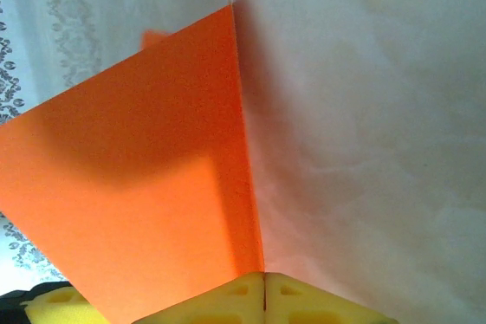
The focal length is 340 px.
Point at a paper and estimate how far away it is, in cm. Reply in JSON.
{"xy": [121, 175], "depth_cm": 10.5}
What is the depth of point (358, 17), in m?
0.073
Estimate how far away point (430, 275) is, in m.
0.072
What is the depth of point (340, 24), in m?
0.077
